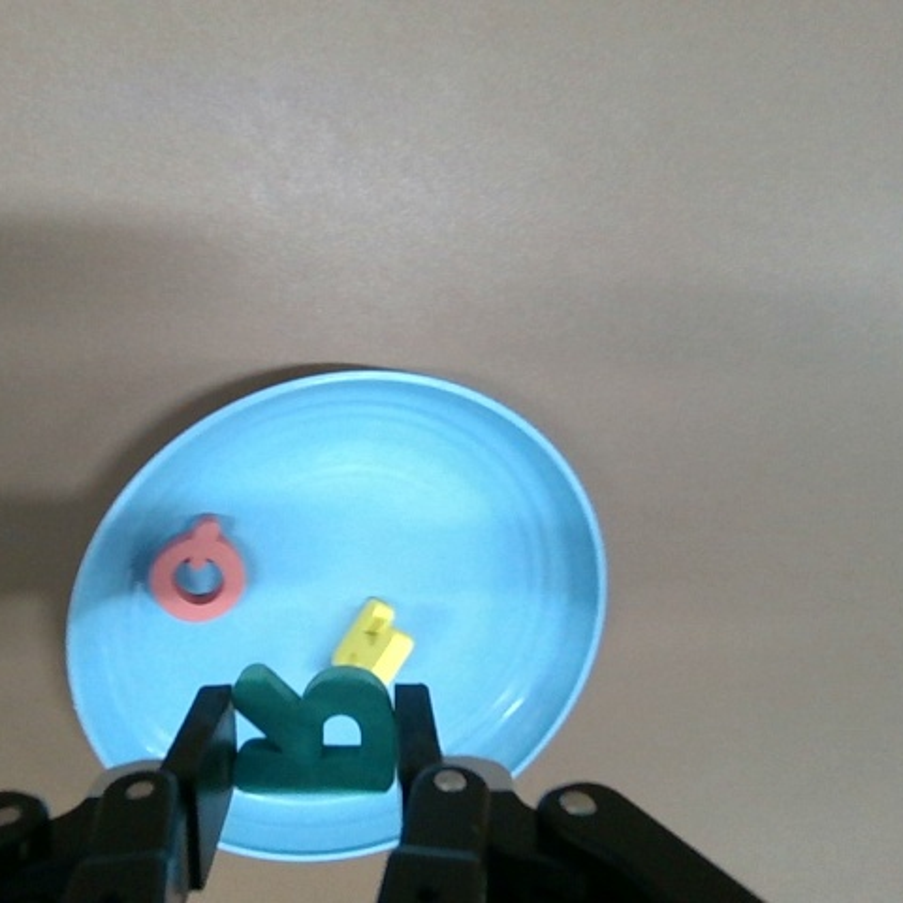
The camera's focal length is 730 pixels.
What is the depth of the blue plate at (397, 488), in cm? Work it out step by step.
Actual size ≈ 18.6 cm
Edge pixels: (81, 564), (604, 576)
Size in the image = √((604 - 81)² + (576 - 564)²) = 523 px
Distance from the camera = focal length × actual size / size in the image = 730 × 18.6 / 523 = 26.0 cm
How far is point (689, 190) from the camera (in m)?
0.264
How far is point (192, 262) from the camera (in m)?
0.233
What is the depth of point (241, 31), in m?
0.217
